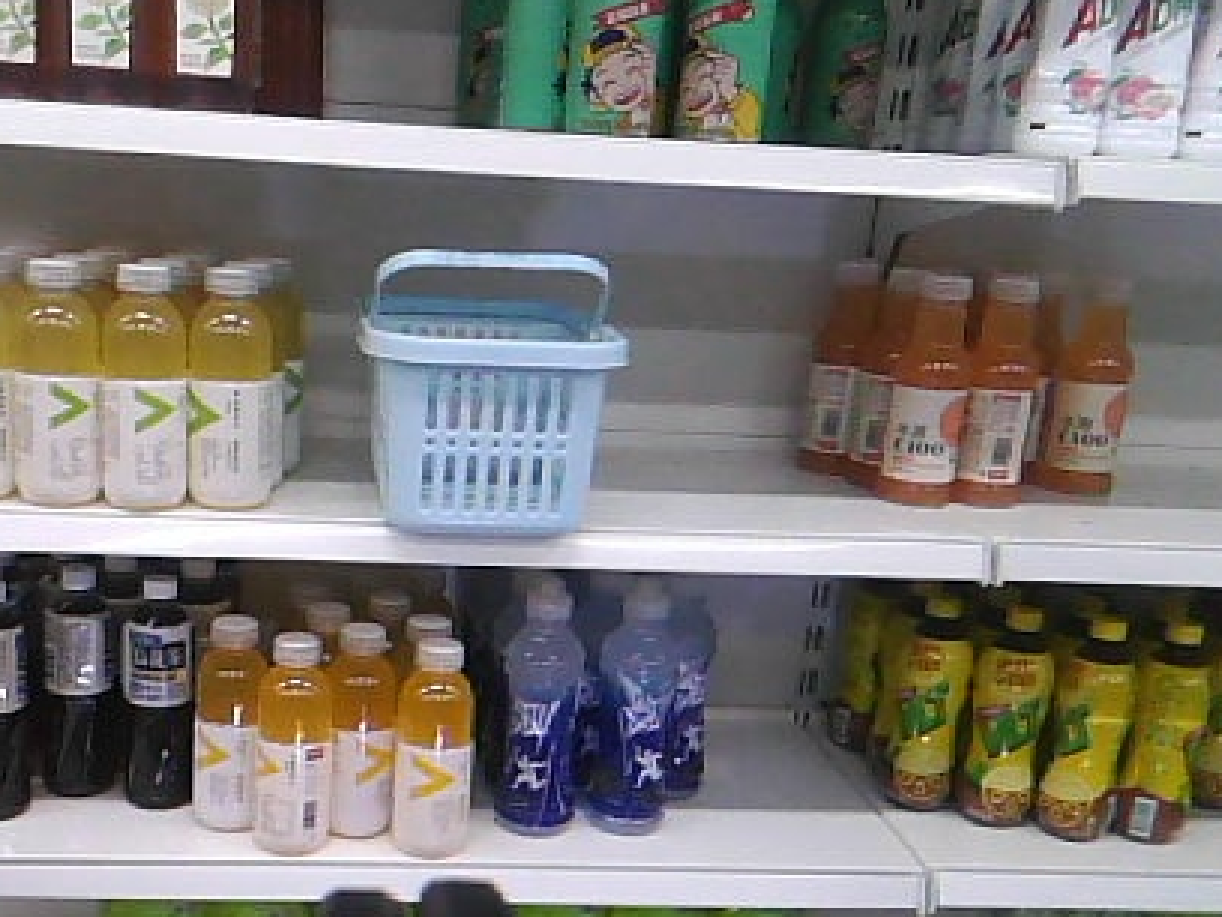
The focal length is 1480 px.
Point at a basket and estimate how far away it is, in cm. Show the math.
Position in the image: (489, 385)
Edges: (371, 389), (604, 396)
Size in the image = sqrt((604 - 371)**2 + (396 - 389)**2) = 233 px
True size ~ 17.2 cm
Depth = focal length * true size / size in the image = 1480 * 17.2 / 233 = 109.3 cm
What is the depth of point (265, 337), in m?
1.14
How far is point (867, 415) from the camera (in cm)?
134.4
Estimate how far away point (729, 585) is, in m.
1.56
